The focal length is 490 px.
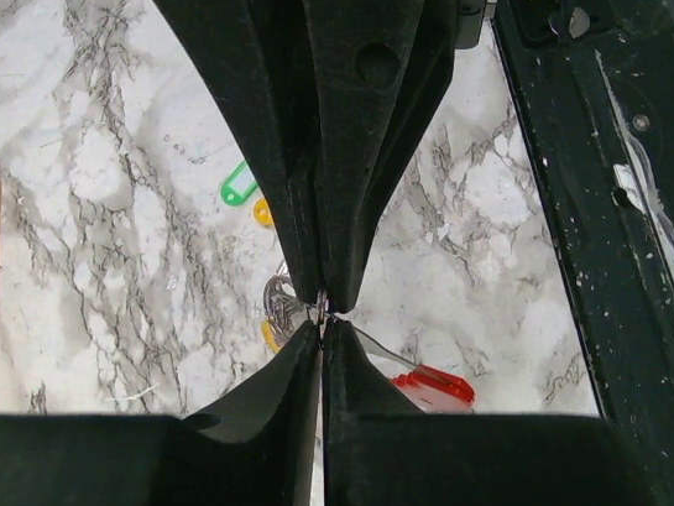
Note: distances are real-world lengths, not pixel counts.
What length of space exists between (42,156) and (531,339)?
404mm

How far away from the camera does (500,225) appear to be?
341mm

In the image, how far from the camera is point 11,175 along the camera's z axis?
0.401 meters

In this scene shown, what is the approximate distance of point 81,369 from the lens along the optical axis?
34.6 centimetres

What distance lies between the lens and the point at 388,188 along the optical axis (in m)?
0.141

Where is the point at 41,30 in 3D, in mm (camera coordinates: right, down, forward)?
(-263, -198, 442)

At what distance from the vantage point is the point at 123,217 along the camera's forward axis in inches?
14.86

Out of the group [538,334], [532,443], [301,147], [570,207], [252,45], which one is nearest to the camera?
[532,443]

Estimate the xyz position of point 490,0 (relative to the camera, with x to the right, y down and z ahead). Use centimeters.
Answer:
(3.7, -6.1, 11.7)

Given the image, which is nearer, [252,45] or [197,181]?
[252,45]

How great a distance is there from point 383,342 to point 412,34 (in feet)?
0.880

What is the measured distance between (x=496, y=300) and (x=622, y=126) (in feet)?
0.530

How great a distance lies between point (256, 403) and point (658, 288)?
327 mm

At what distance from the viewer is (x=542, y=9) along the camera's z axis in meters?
0.384

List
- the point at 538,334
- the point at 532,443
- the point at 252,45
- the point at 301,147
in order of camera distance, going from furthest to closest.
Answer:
the point at 538,334 → the point at 301,147 → the point at 252,45 → the point at 532,443

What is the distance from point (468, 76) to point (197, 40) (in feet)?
1.093

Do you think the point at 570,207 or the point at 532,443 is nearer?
the point at 532,443

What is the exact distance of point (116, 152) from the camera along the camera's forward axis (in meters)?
0.395

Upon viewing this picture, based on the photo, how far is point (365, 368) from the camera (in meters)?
0.102

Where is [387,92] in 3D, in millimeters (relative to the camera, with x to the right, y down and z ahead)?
(9, -28, 87)

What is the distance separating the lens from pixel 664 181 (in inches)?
13.19

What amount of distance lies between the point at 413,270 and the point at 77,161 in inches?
11.16

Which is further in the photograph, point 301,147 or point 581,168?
point 581,168
